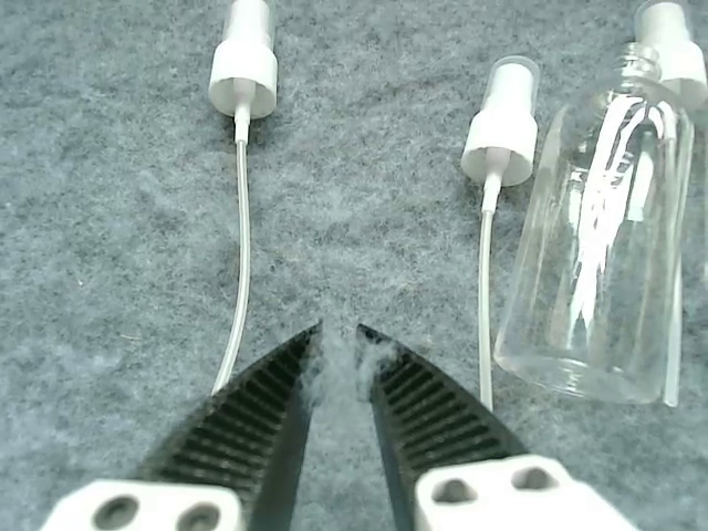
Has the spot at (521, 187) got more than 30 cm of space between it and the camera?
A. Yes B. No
B. No
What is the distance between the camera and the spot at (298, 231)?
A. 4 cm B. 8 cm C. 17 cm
C. 17 cm
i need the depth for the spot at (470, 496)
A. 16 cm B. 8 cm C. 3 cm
B. 8 cm
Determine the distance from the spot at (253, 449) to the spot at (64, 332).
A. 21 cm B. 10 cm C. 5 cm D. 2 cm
B. 10 cm
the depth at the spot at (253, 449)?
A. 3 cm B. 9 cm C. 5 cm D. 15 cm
B. 9 cm
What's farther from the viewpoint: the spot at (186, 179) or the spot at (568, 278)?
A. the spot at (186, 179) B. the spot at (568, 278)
A. the spot at (186, 179)
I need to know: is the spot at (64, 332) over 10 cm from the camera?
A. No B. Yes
B. Yes
